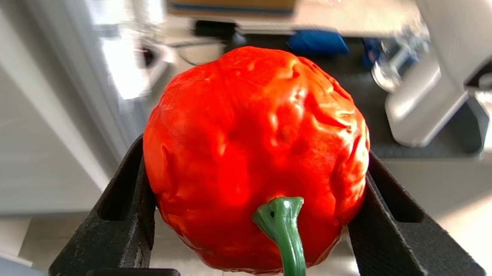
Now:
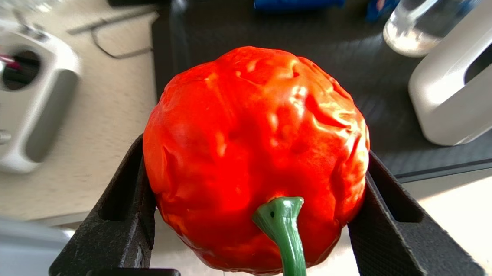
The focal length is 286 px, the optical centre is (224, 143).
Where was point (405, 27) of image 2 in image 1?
[386, 74]
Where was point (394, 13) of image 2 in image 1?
[379, 63]
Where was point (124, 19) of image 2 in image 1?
[201, 44]
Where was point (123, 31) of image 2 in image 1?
[199, 50]
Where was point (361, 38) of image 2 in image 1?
[358, 77]
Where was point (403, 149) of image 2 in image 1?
[378, 145]
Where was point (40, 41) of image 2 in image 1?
[152, 46]
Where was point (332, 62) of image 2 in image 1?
hidden
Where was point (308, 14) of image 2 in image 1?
[324, 58]
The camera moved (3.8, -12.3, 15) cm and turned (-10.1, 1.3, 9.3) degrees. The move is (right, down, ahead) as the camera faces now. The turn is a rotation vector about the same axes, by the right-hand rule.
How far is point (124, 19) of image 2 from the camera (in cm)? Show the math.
Match in image 1: (201, 44)
Lens distortion: small
Corrected for the turn = (201, 44) rotated by (10.1, -1.3, -9.3) degrees = (171, -11)
Shift in x = 171 - 124 = 47 px
Pixels from centre = 171 - 224 = -53 px
Depth = (focal length × move right - pixels from centre × move ahead) / shift = (286 × 3.8 - (-53) × 15) / 47 = (1086.8 - (-795)) / 47 = 1881.8 / 47 = 40.0 cm
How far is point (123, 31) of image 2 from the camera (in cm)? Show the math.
Match in image 1: (199, 50)
Lens distortion: small
Corrected for the turn = (199, 50) rotated by (10.1, -1.3, -9.3) degrees = (170, -3)
Shift in x = 170 - 123 = 47 px
Pixels from centre = 170 - 224 = -54 px
Depth = (focal length × move right - pixels from centre × move ahead) / shift = (286 × 3.8 - (-54) × 15) / 47 = (1086.8 - (-810)) / 47 = 1896.8 / 47 = 40.4 cm
